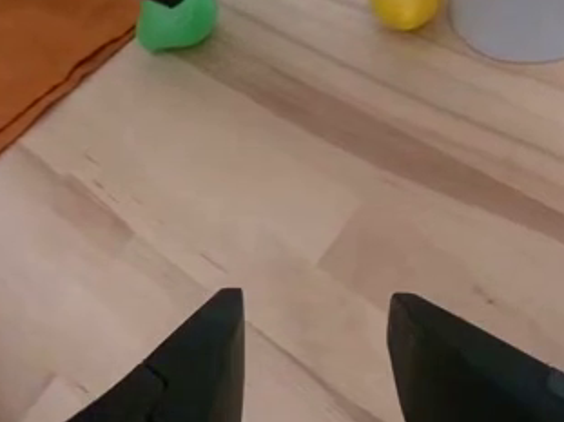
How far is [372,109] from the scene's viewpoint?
355mm

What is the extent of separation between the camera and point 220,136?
14.65 inches

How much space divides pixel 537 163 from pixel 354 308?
12.4cm

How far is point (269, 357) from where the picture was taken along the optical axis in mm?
310

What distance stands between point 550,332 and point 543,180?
80 mm

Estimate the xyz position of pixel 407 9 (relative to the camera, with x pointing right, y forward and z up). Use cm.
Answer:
(7.1, 34.2, 11.5)

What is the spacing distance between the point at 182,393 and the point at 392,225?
26.7cm

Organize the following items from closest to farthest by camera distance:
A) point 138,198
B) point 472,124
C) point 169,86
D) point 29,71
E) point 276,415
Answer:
point 276,415 → point 472,124 → point 138,198 → point 169,86 → point 29,71

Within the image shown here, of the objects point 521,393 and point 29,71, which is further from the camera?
point 29,71

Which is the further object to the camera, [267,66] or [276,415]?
[267,66]

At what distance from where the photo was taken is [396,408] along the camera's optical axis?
28.7 cm

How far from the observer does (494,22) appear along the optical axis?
0.325 meters

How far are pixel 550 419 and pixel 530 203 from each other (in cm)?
26.9

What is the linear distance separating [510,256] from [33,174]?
30.4cm

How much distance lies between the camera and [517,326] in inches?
11.41

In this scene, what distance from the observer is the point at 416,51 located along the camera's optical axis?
0.364m

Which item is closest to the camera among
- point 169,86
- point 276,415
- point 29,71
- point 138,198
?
point 276,415

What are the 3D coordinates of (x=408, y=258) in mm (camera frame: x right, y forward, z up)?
(66, 315, -25)

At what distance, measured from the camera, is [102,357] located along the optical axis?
331 mm

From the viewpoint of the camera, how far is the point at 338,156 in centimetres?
34.8

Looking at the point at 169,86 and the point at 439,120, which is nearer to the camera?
the point at 439,120

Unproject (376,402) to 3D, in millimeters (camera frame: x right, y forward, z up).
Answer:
(46, 290, -94)

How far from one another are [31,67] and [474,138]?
31.6 cm
